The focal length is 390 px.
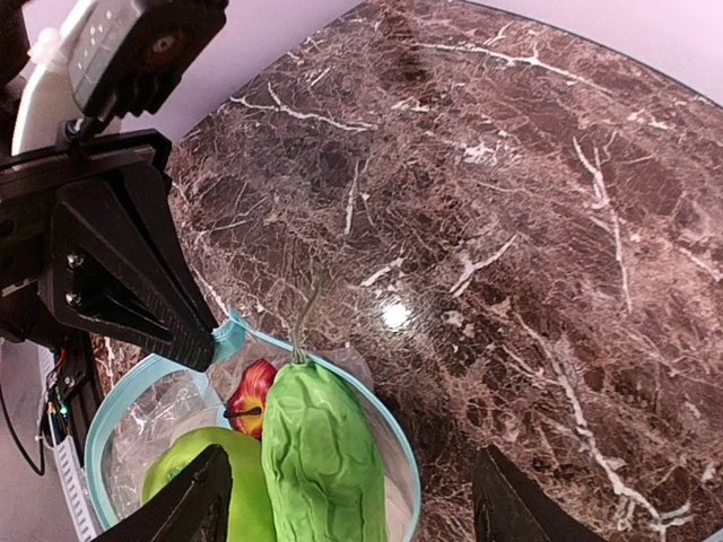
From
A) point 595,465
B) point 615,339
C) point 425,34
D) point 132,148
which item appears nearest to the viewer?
point 132,148

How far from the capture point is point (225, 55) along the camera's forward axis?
533 mm

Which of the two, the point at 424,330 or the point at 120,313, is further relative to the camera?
the point at 424,330

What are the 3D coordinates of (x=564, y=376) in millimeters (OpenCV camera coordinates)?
(143, 70, 226)

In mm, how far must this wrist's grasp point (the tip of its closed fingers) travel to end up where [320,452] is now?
18

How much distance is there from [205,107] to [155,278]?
0.522 m

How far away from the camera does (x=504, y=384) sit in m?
0.239

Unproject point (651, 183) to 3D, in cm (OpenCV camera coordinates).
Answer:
(25.6, -7.5, 25.5)

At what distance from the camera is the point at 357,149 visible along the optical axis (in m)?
0.385

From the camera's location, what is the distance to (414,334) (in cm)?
27.8

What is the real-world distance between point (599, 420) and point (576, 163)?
21.3 centimetres

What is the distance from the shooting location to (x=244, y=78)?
54.9 cm

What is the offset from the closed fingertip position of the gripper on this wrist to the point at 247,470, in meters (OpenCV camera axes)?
(-0.043, 0.030, 0.048)

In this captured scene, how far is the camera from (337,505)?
105mm

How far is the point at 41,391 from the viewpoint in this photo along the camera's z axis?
41.0 centimetres

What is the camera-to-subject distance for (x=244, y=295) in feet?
1.152

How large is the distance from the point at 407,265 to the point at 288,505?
0.225m

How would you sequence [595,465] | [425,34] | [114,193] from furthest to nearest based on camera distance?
[425,34], [595,465], [114,193]

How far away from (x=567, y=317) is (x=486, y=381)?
0.073m

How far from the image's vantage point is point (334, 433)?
11.1 centimetres

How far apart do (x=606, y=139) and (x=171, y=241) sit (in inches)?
14.03

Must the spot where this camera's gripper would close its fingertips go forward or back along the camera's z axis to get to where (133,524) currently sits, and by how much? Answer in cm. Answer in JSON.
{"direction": "back", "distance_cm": 4.0}

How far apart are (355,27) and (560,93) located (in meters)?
0.343

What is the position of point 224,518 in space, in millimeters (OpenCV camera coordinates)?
(-33, 65, 84)

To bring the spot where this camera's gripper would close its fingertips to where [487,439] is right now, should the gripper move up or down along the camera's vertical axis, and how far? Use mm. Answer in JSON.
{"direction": "down", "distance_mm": 58}

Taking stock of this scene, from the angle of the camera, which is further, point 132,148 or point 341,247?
point 341,247

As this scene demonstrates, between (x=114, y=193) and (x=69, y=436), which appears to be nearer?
(x=114, y=193)
